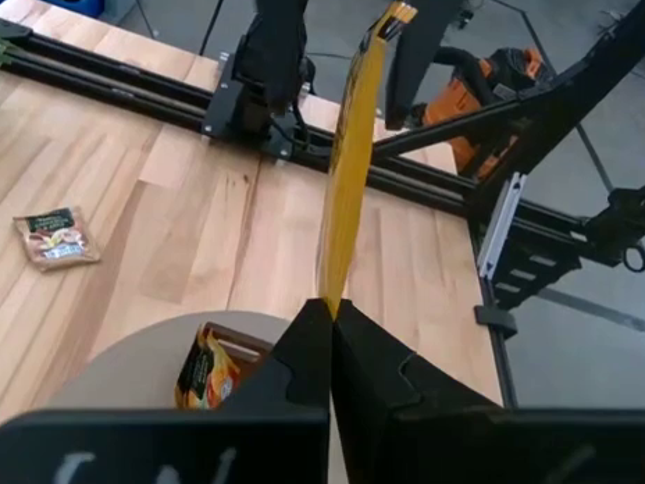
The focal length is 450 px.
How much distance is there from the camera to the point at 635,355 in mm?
2007

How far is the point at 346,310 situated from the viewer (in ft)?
0.32

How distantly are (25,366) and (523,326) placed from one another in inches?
72.62

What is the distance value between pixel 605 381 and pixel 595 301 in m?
0.42

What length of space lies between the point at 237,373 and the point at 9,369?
7.55 inches

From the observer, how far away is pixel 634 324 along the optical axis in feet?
7.02

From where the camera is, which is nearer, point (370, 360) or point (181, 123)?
point (370, 360)

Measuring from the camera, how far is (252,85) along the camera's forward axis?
563 mm

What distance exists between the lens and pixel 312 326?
0.09 m

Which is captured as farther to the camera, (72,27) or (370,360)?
(72,27)

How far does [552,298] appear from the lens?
79.80 inches

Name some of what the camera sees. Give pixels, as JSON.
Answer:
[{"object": "packet", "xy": [344, 156]}]

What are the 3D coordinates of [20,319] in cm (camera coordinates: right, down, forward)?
(-27.2, 6.9, 38.2)

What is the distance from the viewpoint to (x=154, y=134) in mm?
583

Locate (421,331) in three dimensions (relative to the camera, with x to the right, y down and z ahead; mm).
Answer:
(118, 108, 550)

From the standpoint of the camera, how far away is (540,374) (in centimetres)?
173.5

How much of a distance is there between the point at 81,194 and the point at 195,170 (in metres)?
0.14

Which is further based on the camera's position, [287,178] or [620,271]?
[620,271]
